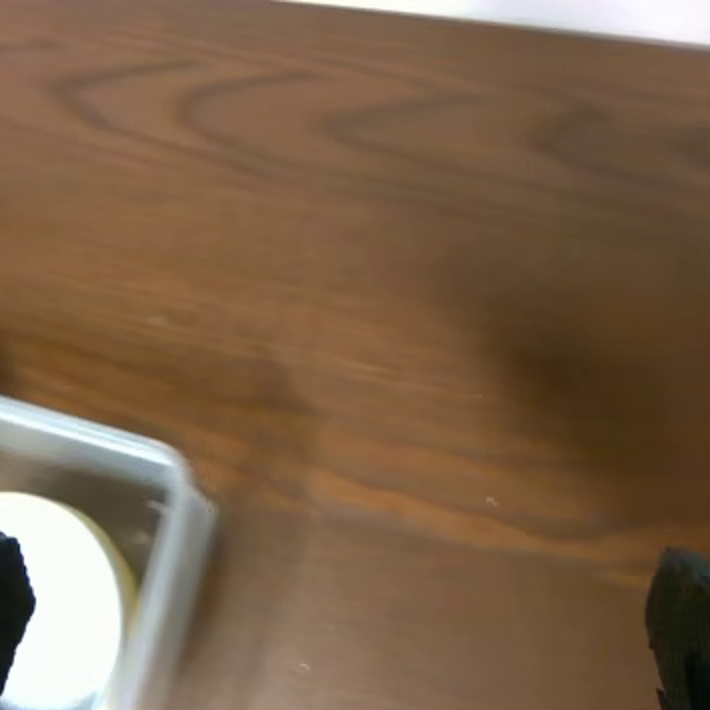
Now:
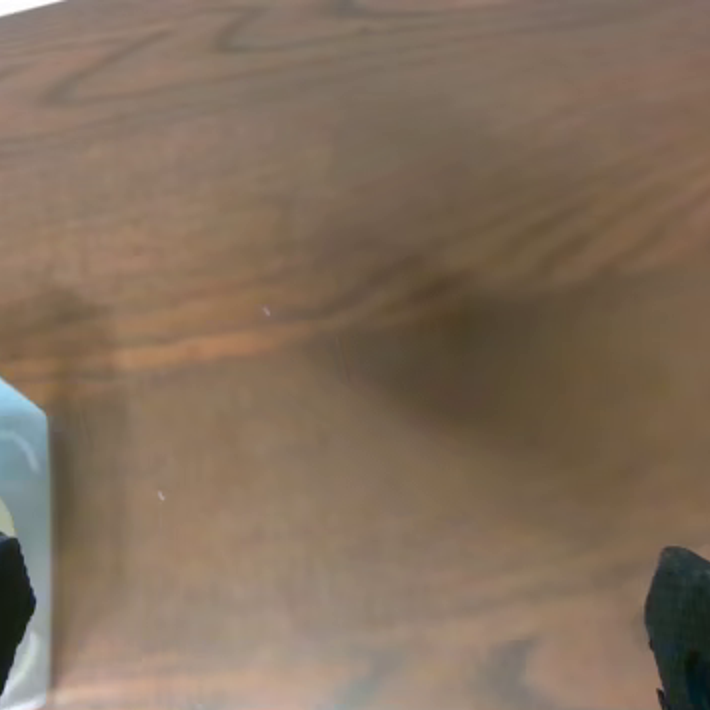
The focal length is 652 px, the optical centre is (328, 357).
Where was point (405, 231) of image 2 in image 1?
[682, 473]
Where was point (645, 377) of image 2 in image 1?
out of view
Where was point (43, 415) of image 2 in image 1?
[211, 506]
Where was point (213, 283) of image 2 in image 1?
[441, 435]
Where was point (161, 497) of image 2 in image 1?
[304, 664]
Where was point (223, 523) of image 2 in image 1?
out of view
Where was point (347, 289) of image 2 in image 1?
[590, 514]
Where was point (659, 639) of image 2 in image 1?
on the gripper
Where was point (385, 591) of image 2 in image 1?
out of view
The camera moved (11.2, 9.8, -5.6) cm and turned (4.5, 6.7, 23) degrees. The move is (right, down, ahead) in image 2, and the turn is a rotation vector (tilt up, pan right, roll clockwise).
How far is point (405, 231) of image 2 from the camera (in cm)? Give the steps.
Match in image 1: (682, 473)
Lens distortion: small
With the camera's turn undone = (682, 473) rotated by (-4.5, -6.7, -23) degrees = (619, 390)
Disparity in x = 619 - 405 = 214 px
Pixels from centre = 619 - 328 = 291 px
Depth = (focal length * move right - pixels from centre * move ahead) / disparity = (652 * 11.2 - 291 * (-5.6)) / 214 = (7302.4 - (-1629.6)) / 214 = 8932 / 214 = 41.7 cm
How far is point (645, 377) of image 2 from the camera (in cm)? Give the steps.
Match in image 1: out of view, so can't triangulate
Estimated depth: about 36.0 cm
